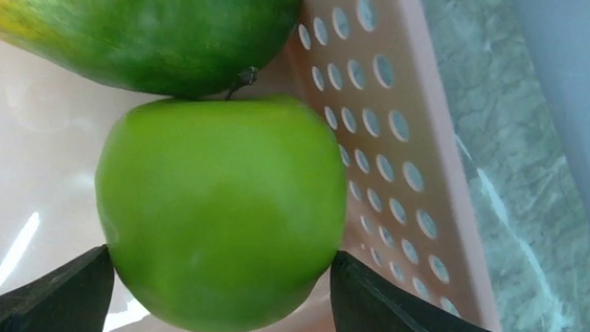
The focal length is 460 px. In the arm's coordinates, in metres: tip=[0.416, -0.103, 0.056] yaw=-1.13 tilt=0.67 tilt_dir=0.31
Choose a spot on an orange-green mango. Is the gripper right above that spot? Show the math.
Orange-green mango: pixel (140, 3)
Going straight down, the gripper lands at: (218, 258)
Error right in the image ≈ -0.020 m
Error up in the image ≈ 0.075 m
Image right, in the arm's axes = (cos(yaw), sin(yaw)) = (cos(-1.13), sin(-1.13)) = (0.427, -0.904)
Image up, in the arm's axes = (-sin(yaw), cos(yaw)) = (0.904, 0.427)
Move = error right × image right + error up × image up = -0.020 × (0.427, -0.904) + 0.075 × (0.904, 0.427) = (0.059, 0.050) m
Goal = tip + move = (0.416, -0.103) + (0.059, 0.050) = (0.475, -0.053) m
Distance to move = √(0.059² + 0.050²) = 0.077 m
Lined up (within 0.02 m)? 0.077 ≥ 0.02, so no
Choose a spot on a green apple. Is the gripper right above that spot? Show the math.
Green apple: pixel (224, 224)
Going straight down, the gripper lands at: (218, 258)
Error right in the image ≈ 0.000 m
Error up in the image ≈ 0.020 m
Image right, in the arm's axes = (cos(yaw), sin(yaw)) = (cos(-1.13), sin(-1.13)) = (0.427, -0.904)
Image up, in the arm's axes = (-sin(yaw), cos(yaw)) = (0.904, 0.427)
Move = error right × image right + error up × image up = 0.000 × (0.427, -0.904) + 0.020 × (0.904, 0.427) = (0.018, 0.009) m
Goal = tip + move = (0.416, -0.103) + (0.018, 0.009) = (0.434, -0.094) m
Distance to move = √(0.018² + 0.009²) = 0.02012 m
Lined up (within 0.02 m)? 0.02012 ≥ 0.02, so no
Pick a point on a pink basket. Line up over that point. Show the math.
Pink basket: pixel (370, 78)
Going straight down, the gripper lands at: (218, 258)
Error right in the image ≈ 0.042 m
Error up in the image ≈ 0.056 m
Image right, in the arm's axes = (cos(yaw), sin(yaw)) = (cos(-1.13), sin(-1.13)) = (0.427, -0.904)
Image up, in the arm's axes = (-sin(yaw), cos(yaw)) = (0.904, 0.427)
Move = error right × image right + error up × image up = 0.042 × (0.427, -0.904) + 0.056 × (0.904, 0.427) = (0.069, -0.014) m
Goal = tip + move = (0.416, -0.103) + (0.069, -0.014) = (0.485, -0.117) m
Distance to move = √(0.069² + (-0.014)²) = 0.070 m
Lined up before the move (within 0.02 m)? 0.070 ≥ 0.02, so no
